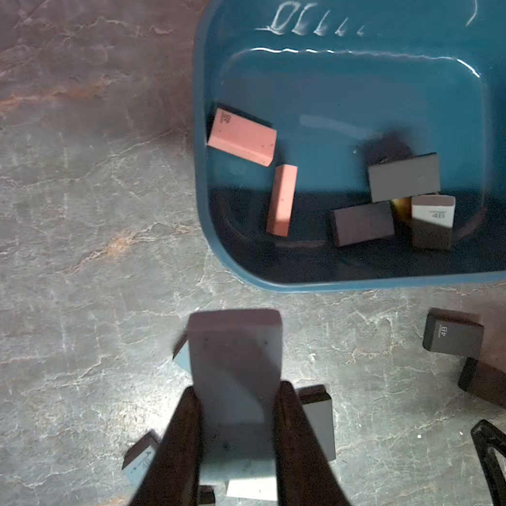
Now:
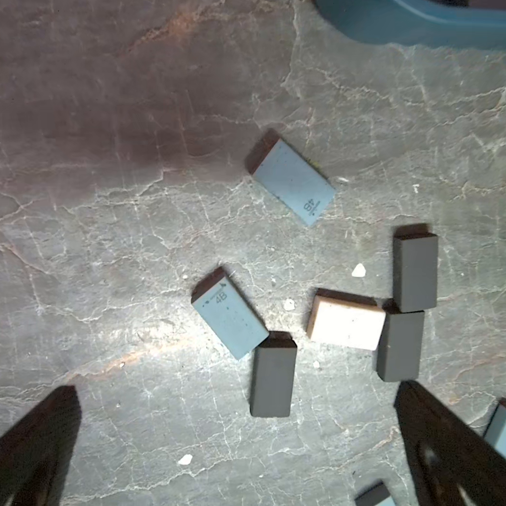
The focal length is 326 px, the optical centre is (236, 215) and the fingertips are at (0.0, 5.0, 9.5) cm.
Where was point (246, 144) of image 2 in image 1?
[169, 331]
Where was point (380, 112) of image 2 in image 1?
[278, 299]
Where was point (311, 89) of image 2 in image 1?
[221, 286]
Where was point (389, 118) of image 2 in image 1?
[286, 303]
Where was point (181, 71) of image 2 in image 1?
[117, 280]
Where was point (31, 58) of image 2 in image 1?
out of view
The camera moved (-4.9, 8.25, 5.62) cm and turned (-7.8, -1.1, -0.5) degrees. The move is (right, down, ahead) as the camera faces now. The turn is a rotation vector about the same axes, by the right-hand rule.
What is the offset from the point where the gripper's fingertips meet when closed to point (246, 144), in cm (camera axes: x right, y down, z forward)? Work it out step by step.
Same point in image 1: (169, 331)
Lens distortion: small, but non-square pixels can throw off triangulation
Depth by eye: about 18.4 cm
Right of the camera: about 0.5 cm
Down from the camera: about -3.8 cm
Offset = (right, down, depth) - fingertips = (0.5, -3.8, 18.4) - (0.0, 5.0, 9.5) = (0.5, -8.8, 8.9) cm
If I closed now, would that point be between the fingertips? no
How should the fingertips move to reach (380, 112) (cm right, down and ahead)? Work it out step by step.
Same point in image 1: (278, 299)
Lens distortion: small, but non-square pixels can throw off triangulation
Depth by eye: about 19.2 cm
Right of the camera: about 8.5 cm
Down from the camera: about -5.7 cm
Offset = (right, down, depth) - fingertips = (8.5, -5.7, 19.2) - (0.0, 5.0, 9.5) = (8.5, -10.7, 9.7) cm
If I closed now, would that point be between the fingertips? no
